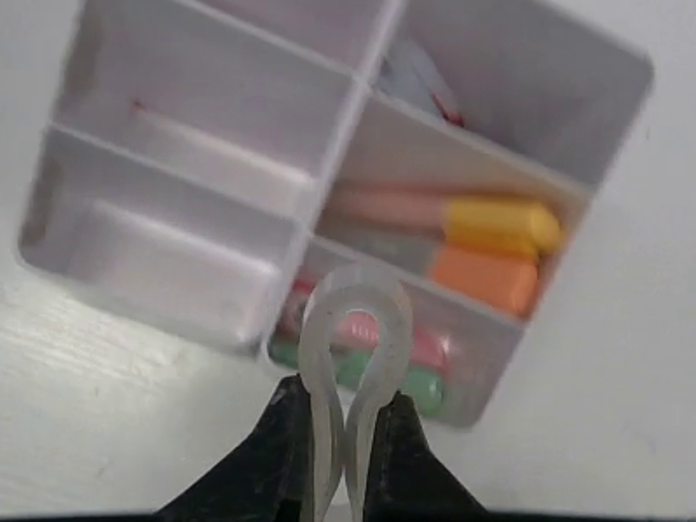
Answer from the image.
Give the horizontal offset in the image from the fingertips to the white rectangular plastic organiser box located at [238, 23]. Reply in plain English. The left-right offset of the white rectangular plastic organiser box with respect to the end effector is 1.7 inches to the left.
How far should the end effector advance along its axis to be level with the white rectangular plastic organiser box? Reply in plain English. Along where the gripper points, the separation between its tips and the white rectangular plastic organiser box is 5.5 inches.
